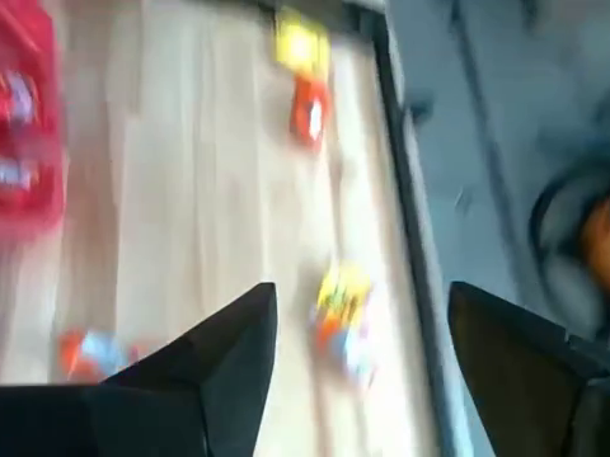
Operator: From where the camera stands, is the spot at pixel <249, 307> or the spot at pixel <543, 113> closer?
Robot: the spot at pixel <249, 307>
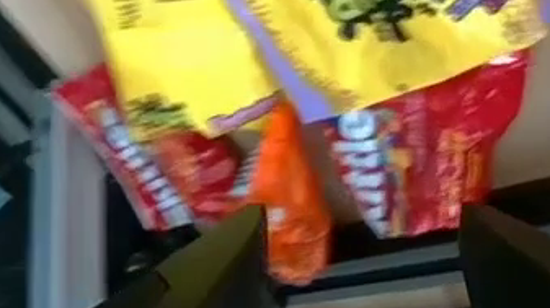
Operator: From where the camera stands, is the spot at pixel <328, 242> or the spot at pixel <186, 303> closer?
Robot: the spot at pixel <186, 303>
